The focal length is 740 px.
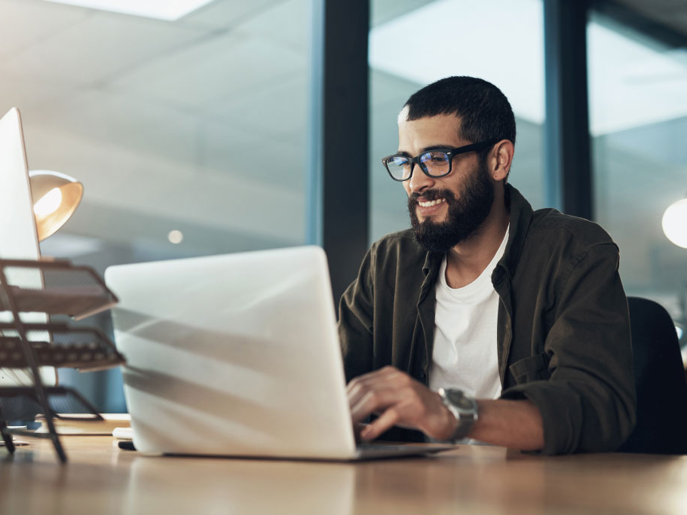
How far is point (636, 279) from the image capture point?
3.83 metres

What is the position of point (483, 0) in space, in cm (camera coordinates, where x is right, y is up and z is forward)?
(64, 117, 339)

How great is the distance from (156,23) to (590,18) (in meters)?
2.58

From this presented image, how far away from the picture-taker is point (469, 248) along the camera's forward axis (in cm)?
162

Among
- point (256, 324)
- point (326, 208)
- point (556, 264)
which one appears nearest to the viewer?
point (256, 324)

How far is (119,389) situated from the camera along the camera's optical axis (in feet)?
7.13

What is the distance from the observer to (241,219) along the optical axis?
8.02ft

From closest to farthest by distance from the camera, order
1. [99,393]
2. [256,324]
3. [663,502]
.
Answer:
[663,502] → [256,324] → [99,393]

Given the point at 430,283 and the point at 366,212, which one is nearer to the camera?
the point at 430,283

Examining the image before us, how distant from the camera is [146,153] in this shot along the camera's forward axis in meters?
2.26

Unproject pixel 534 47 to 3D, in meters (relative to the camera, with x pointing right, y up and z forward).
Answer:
(0.95, 1.05, 3.71)

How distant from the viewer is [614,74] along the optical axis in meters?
3.94

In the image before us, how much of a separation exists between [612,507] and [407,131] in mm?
1143

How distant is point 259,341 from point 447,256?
36.7 inches

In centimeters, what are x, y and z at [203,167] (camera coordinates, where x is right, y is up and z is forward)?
(-45, 29, 238)

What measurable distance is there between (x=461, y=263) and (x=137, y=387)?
889 millimetres

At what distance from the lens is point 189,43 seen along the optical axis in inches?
95.3

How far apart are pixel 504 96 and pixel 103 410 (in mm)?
1404

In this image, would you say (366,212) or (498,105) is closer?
(498,105)

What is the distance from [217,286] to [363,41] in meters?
2.09

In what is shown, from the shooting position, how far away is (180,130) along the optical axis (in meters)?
2.36

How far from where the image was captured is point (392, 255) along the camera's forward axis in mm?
1689

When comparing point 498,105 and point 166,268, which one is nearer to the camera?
point 166,268
